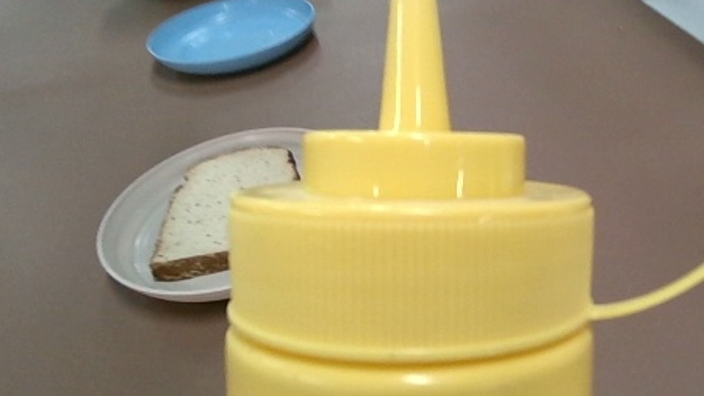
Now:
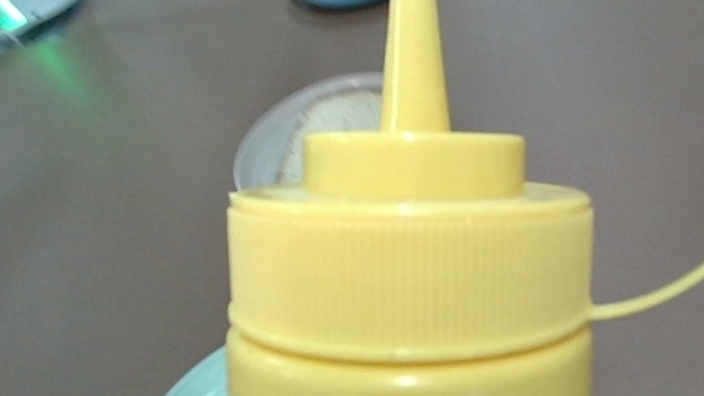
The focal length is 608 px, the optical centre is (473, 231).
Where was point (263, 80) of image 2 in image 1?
[128, 150]
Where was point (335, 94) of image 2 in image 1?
[223, 154]
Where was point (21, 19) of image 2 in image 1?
out of view
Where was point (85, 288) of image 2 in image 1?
out of view
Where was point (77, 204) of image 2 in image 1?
out of view
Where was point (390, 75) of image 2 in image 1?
moved
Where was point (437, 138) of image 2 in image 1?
moved
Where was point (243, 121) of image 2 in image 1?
[104, 194]
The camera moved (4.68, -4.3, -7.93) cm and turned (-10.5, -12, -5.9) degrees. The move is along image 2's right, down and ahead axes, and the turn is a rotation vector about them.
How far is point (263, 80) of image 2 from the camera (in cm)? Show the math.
In image 1: (128, 150)
Lens distortion: small
Corrected for the turn = (128, 150) rotated by (10.5, 12, 5.9) degrees = (284, 17)
Disparity in y = 17 - 80 = -63 px
Pixels from centre = 17 - 231 = -214 px
Depth = (focal length × move down - pixels from centre × move ahead) / disparity = (608 × (-4.3) - (-214) × (-7.93)) / (-63) = (-2614.4 - 1697.02) / (-63) = -4311.42 / (-63) = 68.4 cm
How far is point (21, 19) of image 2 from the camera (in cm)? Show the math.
In image 1: out of view, so can't triangulate
Estimated depth ≈ 84.2 cm
